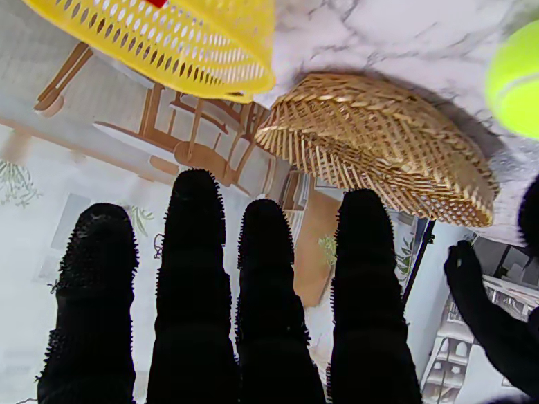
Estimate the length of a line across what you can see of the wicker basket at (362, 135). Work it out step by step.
Actual size: about 24.9 cm
Edges: (276, 101), (498, 186)
Apparent size = sqrt((498 - 276)^2 + (186 - 101)^2) = 238 px
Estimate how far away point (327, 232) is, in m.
1.203
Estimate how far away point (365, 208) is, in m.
0.122
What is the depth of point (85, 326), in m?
0.094
